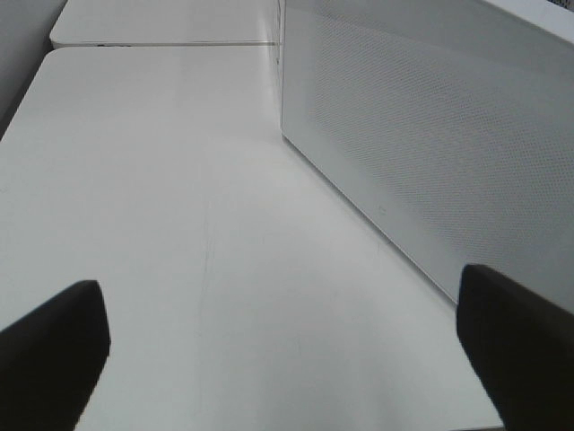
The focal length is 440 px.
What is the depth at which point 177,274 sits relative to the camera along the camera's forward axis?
42.3cm

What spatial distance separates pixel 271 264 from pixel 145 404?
0.521 feet

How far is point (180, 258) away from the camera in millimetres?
435

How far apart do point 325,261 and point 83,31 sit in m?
0.571

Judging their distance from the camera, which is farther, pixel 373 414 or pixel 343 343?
pixel 343 343

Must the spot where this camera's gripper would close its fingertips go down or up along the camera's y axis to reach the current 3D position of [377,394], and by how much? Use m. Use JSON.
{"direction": "down", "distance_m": 0.124}

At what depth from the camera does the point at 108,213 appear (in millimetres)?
472

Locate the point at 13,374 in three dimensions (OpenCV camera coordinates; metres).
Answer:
(-0.050, 0.033, 0.082)

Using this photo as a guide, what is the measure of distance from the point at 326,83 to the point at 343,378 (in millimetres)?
263

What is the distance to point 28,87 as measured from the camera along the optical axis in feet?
2.122

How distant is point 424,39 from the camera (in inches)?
12.07

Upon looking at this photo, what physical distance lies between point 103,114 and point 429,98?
433 millimetres

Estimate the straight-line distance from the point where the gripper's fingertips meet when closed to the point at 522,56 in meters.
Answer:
0.218

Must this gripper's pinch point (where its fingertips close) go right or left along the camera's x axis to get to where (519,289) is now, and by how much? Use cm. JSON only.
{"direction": "right", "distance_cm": 5.4}

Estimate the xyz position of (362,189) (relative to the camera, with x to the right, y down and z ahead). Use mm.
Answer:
(79, -6, 449)

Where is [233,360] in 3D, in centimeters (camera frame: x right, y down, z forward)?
(-4.3, 13.6, 36.8)

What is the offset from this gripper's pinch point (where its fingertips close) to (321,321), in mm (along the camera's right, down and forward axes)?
(32, 79, 271)

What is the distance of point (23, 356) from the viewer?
8.5 cm

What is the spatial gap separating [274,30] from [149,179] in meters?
0.372

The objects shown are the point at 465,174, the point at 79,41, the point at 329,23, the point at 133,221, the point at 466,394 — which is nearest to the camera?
the point at 465,174

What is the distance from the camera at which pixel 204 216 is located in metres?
0.471

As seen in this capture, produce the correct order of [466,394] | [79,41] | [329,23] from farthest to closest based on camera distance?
[79,41], [329,23], [466,394]

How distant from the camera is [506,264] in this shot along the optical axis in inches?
12.84

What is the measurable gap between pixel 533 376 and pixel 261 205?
400mm

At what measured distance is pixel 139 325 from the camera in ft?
1.270

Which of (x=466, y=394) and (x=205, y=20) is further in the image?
(x=205, y=20)
